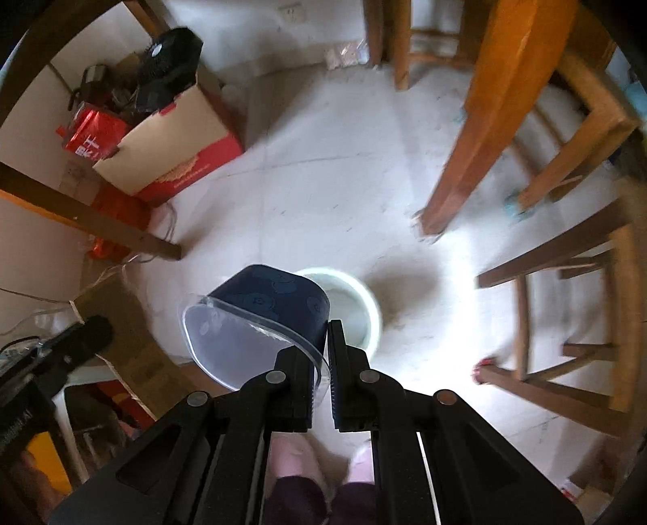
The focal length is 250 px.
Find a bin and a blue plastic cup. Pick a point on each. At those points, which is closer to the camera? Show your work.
Bin: at (359, 299), depth: about 37.8 cm
Blue plastic cup: at (275, 299), depth: about 11.1 cm
Depths: 11.1 < 37.8
Answer: blue plastic cup
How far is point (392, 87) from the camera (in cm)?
63.4
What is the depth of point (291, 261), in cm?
58.0
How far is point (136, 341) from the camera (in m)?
0.125
